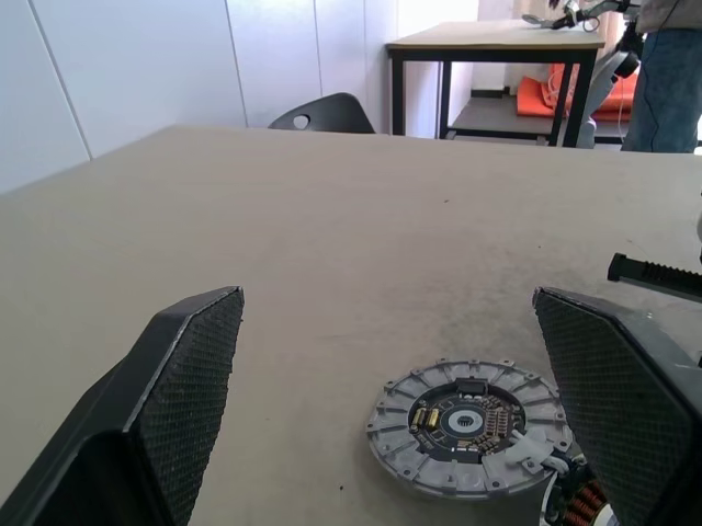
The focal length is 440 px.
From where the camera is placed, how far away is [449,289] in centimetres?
32.2

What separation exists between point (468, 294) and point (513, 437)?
0.463 ft

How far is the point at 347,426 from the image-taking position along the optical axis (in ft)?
0.737

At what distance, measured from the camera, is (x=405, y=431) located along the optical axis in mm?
198

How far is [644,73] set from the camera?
47.19 inches

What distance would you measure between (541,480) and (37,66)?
81.9 cm

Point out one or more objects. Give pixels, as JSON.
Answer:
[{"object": "person", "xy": [669, 66]}]

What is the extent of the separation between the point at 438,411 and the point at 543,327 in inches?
4.60

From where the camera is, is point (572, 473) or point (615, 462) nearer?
point (615, 462)

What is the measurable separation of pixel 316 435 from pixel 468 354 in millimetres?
103

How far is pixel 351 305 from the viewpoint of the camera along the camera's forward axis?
31.5cm

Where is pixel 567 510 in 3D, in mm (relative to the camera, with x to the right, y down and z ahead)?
(75, 85, 149)

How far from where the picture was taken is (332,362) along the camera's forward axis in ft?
0.874

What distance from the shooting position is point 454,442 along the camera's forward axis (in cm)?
19.1

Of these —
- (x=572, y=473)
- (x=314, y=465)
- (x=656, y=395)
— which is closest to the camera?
(x=656, y=395)

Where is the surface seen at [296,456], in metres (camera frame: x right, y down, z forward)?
(-0.028, 0.094, 0.211)

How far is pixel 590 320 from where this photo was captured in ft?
0.261

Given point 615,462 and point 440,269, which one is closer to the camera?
point 615,462
